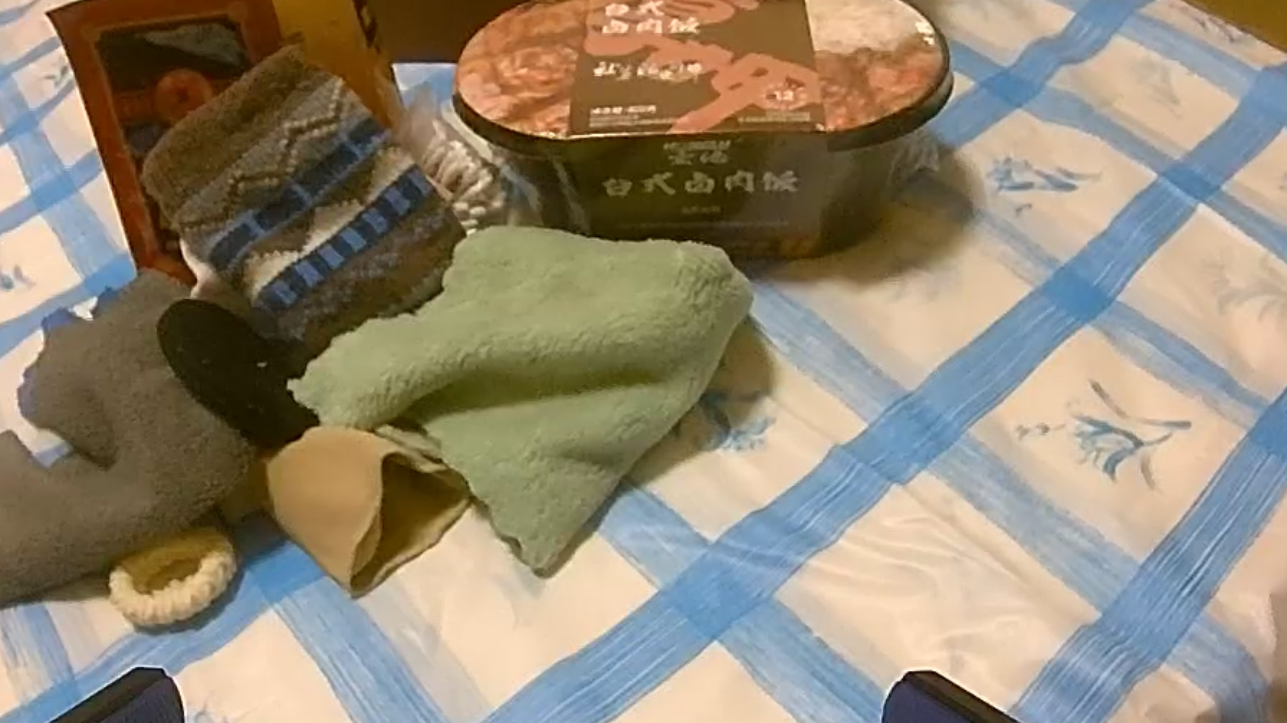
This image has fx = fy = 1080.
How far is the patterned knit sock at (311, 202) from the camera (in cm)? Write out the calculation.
Actual size ≈ 8.7 cm
Edge pixels: (226, 279), (386, 135)
Apparent size = √((386 - 226)² + (279 - 135)²) = 215 px
Depth = focal length × actual size / apparent size = 1080 × 8.7 / 215 = 43.7 cm
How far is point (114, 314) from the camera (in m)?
0.451
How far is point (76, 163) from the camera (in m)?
0.625
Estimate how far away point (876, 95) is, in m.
0.393
